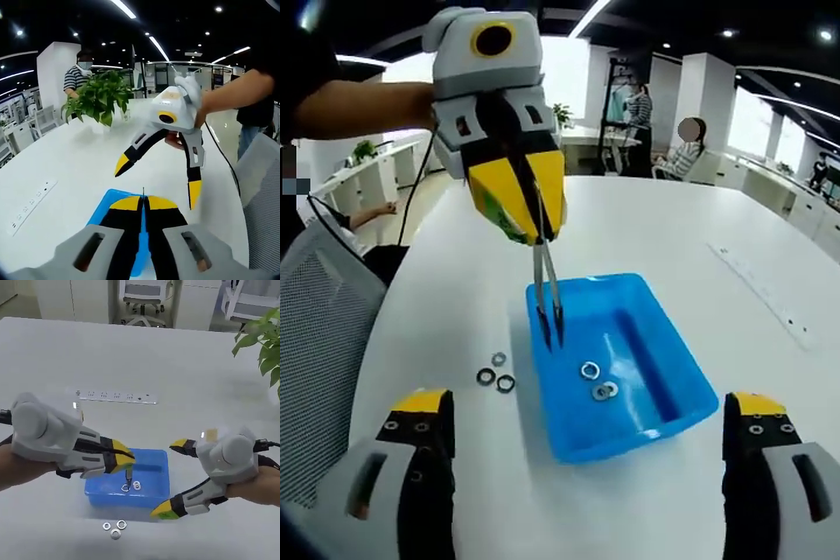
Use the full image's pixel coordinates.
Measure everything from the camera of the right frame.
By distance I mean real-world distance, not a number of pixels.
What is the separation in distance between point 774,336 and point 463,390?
38.8 centimetres

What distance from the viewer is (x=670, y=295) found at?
308 millimetres

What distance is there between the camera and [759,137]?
3266 mm

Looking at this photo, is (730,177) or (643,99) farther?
(730,177)

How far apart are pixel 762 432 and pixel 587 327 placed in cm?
21.6

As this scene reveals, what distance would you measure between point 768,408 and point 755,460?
0.116 feet

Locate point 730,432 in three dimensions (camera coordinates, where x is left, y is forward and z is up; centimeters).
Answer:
(-6.7, 6.8, -6.3)

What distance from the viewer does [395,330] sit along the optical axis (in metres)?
0.26

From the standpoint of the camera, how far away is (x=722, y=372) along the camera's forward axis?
209 mm

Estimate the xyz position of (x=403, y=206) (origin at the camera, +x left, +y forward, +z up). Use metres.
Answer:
(2.072, 2.648, 0.939)

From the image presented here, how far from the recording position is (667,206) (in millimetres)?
575

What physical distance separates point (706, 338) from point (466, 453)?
28.1 centimetres

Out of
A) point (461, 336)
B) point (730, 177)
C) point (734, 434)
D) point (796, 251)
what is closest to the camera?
point (734, 434)

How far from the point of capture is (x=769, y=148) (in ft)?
11.12

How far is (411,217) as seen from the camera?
233.6 centimetres

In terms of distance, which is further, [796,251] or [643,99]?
[643,99]

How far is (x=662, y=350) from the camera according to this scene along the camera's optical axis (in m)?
0.21

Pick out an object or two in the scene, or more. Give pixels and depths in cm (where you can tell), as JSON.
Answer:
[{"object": "loose washers", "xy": [486, 376], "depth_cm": 21.9}, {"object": "tweezers", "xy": [556, 318]}, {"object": "container", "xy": [655, 363], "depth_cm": 21.8}]
